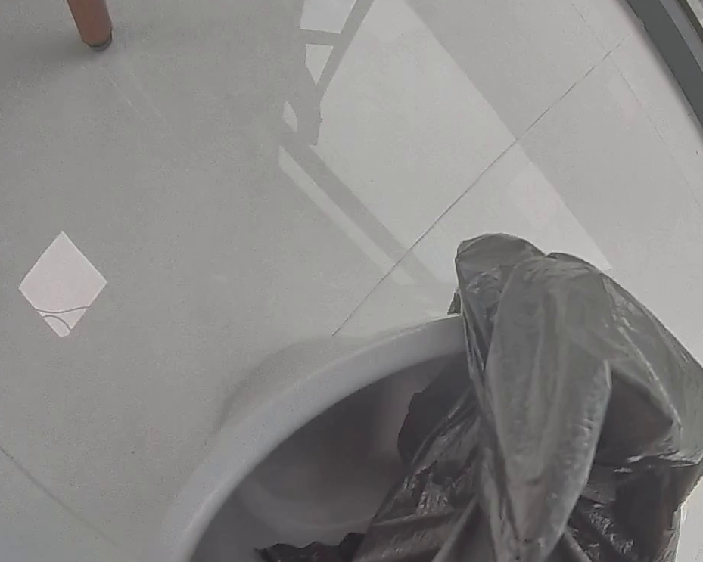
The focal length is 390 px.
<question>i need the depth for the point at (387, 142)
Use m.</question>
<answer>Somewhere near 0.353 m.</answer>
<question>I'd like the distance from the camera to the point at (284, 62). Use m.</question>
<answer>It's about 0.336 m away.</answer>
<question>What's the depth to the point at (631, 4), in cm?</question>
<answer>Close to 43.1 cm.</answer>
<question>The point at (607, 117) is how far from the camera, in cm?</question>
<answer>Close to 41.9 cm.</answer>
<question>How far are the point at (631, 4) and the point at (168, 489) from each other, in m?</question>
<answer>It's about 0.838 m.</answer>
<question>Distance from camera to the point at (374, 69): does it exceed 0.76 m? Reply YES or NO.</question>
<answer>NO</answer>
